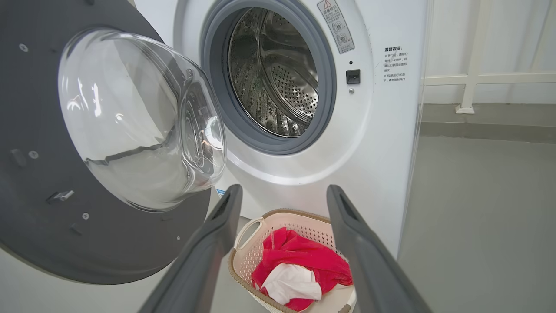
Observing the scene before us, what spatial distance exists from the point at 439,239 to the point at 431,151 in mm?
507

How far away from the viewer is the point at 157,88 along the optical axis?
31.1cm

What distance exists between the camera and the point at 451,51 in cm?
97.3

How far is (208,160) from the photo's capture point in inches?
14.50

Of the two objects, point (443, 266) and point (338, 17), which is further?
point (443, 266)

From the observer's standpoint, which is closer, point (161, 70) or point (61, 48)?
point (61, 48)

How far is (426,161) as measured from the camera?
87.8 cm

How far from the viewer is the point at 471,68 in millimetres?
921

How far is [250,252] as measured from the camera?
56.2 cm

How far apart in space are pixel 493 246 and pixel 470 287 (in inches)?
5.92

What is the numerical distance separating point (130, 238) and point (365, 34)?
42.9 centimetres

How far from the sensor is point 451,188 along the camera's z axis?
72.4 centimetres

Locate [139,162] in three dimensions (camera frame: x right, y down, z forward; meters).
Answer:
(-0.182, -0.013, 0.280)

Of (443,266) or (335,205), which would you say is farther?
(443,266)

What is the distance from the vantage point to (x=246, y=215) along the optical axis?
2.503 feet

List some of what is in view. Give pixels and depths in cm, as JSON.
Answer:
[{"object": "white railing", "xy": [468, 78], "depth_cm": 94.5}, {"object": "basket", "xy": [299, 213], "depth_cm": 58.2}]

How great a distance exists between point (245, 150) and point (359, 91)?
1.105 ft

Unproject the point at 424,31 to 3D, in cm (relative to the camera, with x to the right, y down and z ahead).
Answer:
(18.5, -17.9, 26.6)
